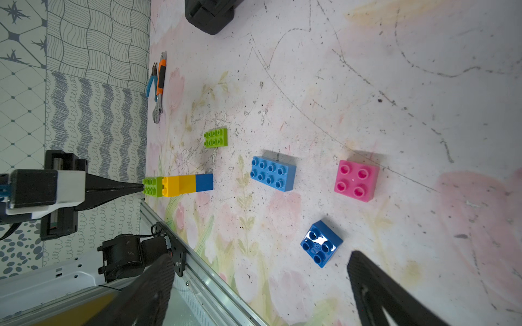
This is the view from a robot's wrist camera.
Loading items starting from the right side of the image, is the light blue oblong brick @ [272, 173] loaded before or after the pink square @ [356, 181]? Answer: after
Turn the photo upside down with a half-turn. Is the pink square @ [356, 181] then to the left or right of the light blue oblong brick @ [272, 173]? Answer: left
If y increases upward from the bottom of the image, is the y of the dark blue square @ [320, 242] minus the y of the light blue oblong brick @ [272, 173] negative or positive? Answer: negative
